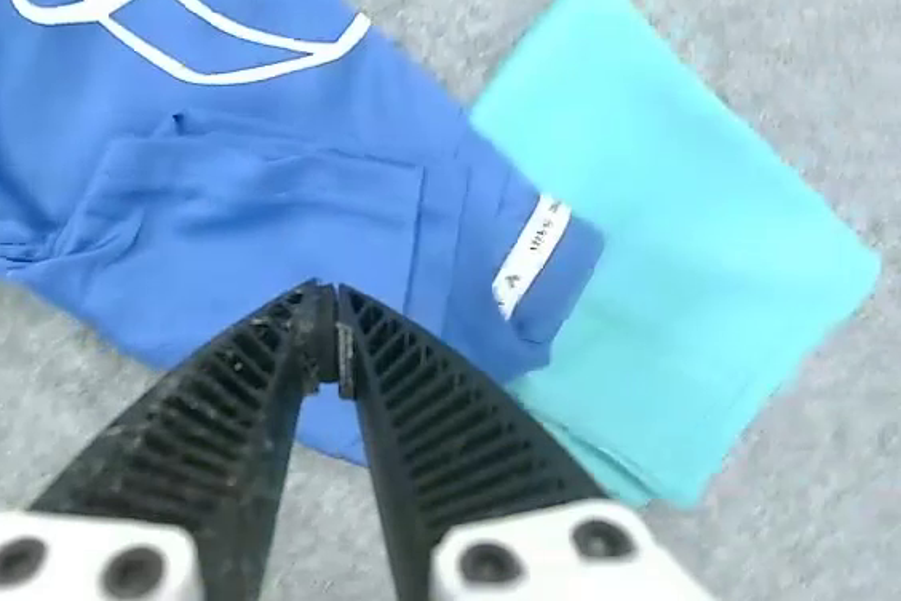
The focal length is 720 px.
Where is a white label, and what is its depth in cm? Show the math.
Pixel: (532, 254)
Endpoints: (500, 309), (559, 201)
Size in pixels = √((559 − 500)² + (309 − 201)²) = 123 px
Physical size ≈ 4.0 cm
Distance from the camera = focal length × physical size / size in pixels = 720 × 4.0 / 123 = 23.4 cm
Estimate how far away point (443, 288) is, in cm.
23.4
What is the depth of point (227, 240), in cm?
23.0
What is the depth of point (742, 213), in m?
0.28
